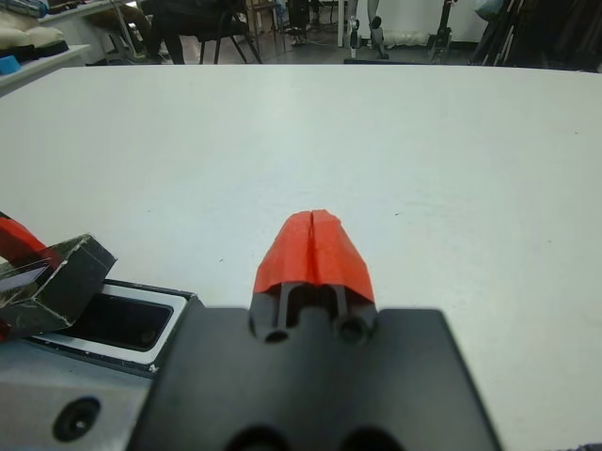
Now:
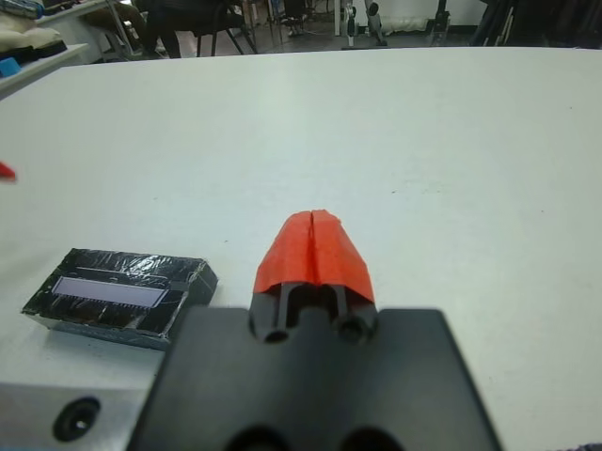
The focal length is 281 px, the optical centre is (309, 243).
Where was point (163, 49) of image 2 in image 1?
[166, 52]
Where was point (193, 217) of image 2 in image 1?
[188, 233]
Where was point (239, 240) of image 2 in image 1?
[235, 260]
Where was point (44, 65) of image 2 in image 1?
[45, 64]
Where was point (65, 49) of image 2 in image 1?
[67, 49]
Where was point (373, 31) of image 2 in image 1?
[376, 44]
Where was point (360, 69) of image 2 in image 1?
[364, 84]
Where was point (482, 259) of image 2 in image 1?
[488, 292]
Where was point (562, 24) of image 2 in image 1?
[561, 44]
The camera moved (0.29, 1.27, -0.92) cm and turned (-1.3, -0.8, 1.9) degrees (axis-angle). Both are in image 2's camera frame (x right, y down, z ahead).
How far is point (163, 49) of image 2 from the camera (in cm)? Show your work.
Match in image 1: (166, 52)
Lens distortion: small
With the camera's turn undone = (166, 52) rotated by (1.3, 0.8, -1.9) degrees = (162, 49)
Parallax in x = 162 - 163 = -1 px, too small to triangulate
Estimated depth: about 263.7 cm
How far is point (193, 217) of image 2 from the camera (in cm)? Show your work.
Match in image 1: (188, 233)
Lens distortion: small
With the camera's turn undone = (188, 233) rotated by (1.3, 0.8, -1.9) degrees = (192, 231)
Parallax in y = 231 - 217 = 14 px
Pixels from centre = 231 - 243 = -12 px
Depth = (focal length * move down - pixels from centre * move ahead) / parallax = (281 * 1.27 - (-12) * (-0.92)) / 14 = (356.87 - 11.04) / 14 = 345.83 / 14 = 24.7 cm
